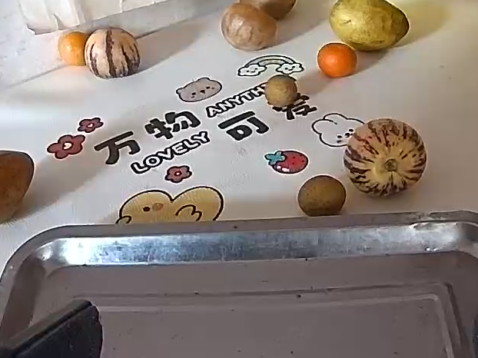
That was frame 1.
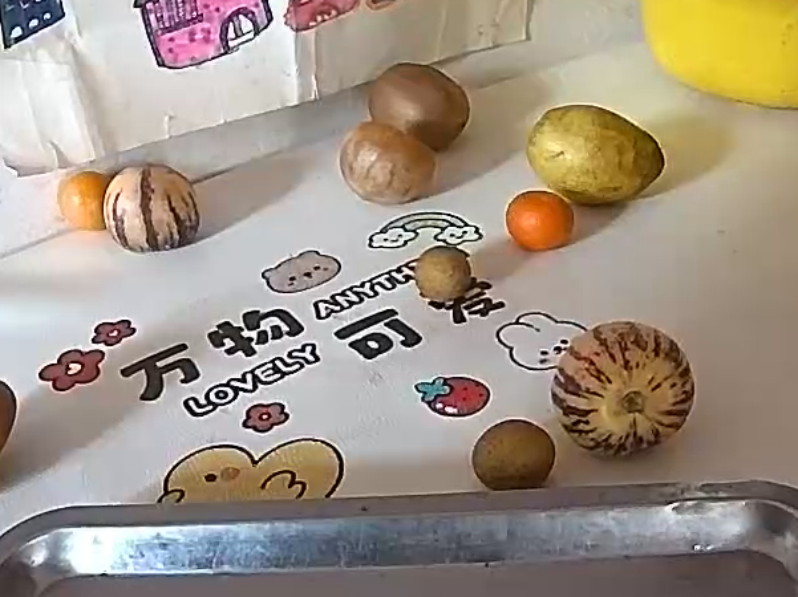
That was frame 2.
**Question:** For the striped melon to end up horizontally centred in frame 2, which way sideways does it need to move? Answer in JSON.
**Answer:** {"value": "left"}

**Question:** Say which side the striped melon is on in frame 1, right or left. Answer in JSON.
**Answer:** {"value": "right"}

